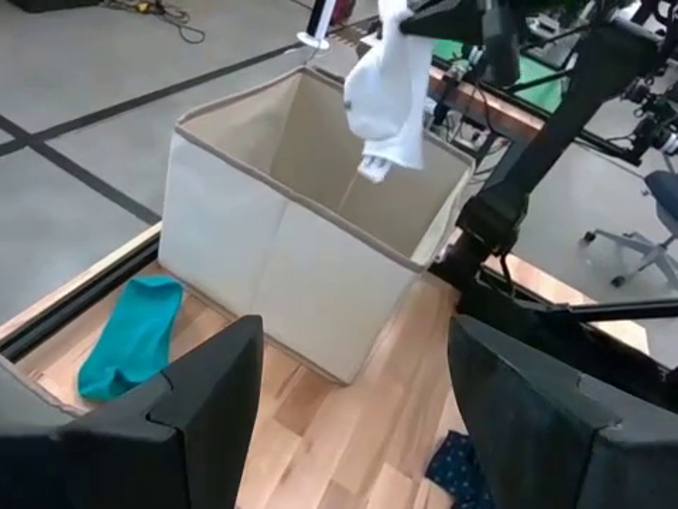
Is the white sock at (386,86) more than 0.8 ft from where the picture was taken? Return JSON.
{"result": true}
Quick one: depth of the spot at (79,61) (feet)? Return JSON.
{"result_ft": 8.3}
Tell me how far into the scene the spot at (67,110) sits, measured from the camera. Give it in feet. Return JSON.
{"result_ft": 7.1}
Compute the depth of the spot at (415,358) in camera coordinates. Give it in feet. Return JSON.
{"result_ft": 2.0}
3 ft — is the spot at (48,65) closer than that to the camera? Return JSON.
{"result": false}
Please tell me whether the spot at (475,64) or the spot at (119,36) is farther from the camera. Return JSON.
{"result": "spot at (119,36)"}
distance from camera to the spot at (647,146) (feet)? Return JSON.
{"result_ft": 5.0}
